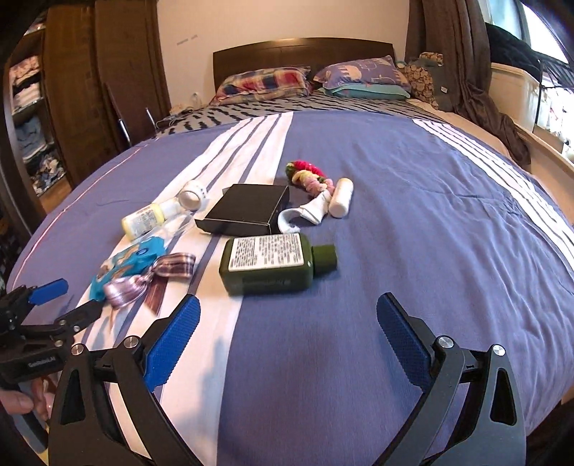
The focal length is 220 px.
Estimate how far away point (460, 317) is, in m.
0.12
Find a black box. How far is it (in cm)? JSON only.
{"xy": [248, 211], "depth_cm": 21.6}
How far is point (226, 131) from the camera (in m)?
0.61
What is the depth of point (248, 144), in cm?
46.5
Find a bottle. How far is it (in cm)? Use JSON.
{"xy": [269, 262], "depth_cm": 14.7}
